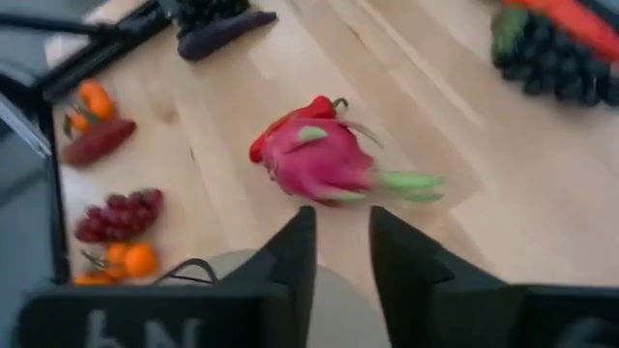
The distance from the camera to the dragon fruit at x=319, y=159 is 31.1 centimeters.
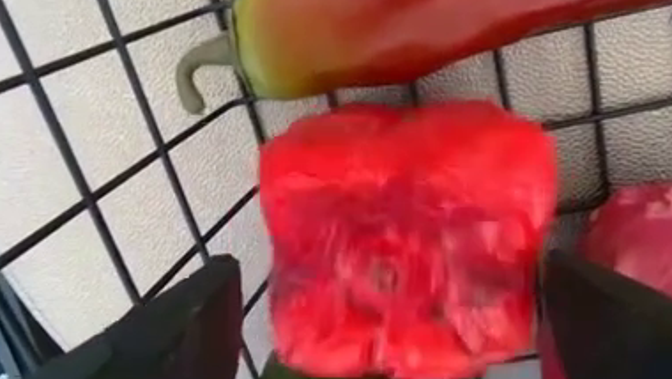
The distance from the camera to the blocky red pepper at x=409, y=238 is 10.9 centimeters.
